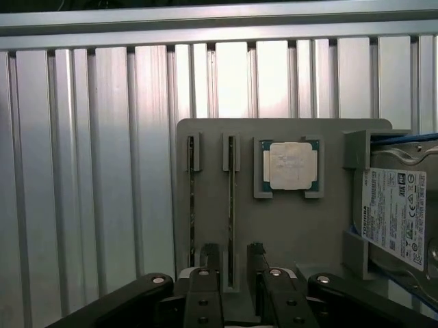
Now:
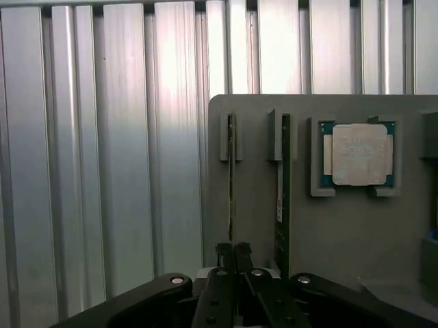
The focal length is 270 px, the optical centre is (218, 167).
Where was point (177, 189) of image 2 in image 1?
[152, 191]
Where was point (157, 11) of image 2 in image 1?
[136, 52]
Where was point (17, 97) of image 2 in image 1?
[28, 118]
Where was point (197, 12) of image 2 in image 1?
[168, 52]
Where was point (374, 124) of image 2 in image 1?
[301, 142]
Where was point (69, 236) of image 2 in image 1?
[68, 227]
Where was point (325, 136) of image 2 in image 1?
[264, 151]
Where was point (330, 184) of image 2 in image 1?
[269, 188]
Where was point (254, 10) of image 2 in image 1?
[214, 50]
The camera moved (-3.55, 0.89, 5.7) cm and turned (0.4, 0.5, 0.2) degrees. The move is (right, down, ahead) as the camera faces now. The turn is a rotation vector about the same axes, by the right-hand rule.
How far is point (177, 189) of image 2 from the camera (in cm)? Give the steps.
Same point in image 1: (152, 191)
Lens distortion: small
With the camera's turn undone = (152, 191) rotated by (-0.4, -0.5, -0.2) degrees = (150, 193)
Disparity in x = 150 − 177 = -27 px
Pixels from centre = 150 − 218 = -68 px
Depth = (focal length × move right − pixels from centre × move ahead) ÷ disparity = (270 × (-3.55) − (-68) × 5.7) ÷ (-27) = (-958.5 − (-387.6)) ÷ (-27) = -570.9 ÷ (-27) = 21.1 cm
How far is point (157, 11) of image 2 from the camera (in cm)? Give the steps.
Same point in image 1: (136, 52)
Lens distortion: small
With the camera's turn undone = (136, 52) rotated by (-0.4, -0.5, -0.2) degrees = (133, 54)
Disparity in y = 54 − 11 = 43 px
Pixels from centre = 54 − 167 = -113 px
Depth = (focal length × move down − pixels from centre × move ahead) ÷ disparity = (270 × 0.89 − (-113) × 5.7) ÷ 43 = (240.3 − (-644.1)) ÷ 43 = 884.4 ÷ 43 = 20.6 cm
